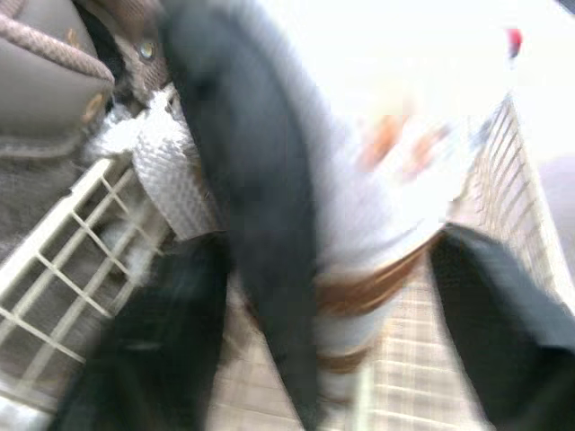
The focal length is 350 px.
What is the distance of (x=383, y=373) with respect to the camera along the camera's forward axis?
0.684ft

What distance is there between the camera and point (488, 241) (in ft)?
0.255

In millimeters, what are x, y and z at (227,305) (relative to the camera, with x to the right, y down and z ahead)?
(-16, 23, 90)

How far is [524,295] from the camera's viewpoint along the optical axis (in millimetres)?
63

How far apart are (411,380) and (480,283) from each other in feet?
0.524

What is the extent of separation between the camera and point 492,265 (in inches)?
2.73

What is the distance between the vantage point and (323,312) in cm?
7.2

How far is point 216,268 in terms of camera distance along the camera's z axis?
8.1cm

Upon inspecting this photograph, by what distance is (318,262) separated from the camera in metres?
0.064

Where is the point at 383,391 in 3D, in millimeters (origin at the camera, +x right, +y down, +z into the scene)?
(54, 101, 202)

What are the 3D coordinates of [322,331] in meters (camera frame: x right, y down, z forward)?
(0.007, 0.025, 0.077)

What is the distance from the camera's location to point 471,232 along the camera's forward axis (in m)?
0.082

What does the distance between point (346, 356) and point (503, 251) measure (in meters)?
0.046

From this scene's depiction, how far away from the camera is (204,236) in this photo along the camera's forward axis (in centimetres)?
9.0
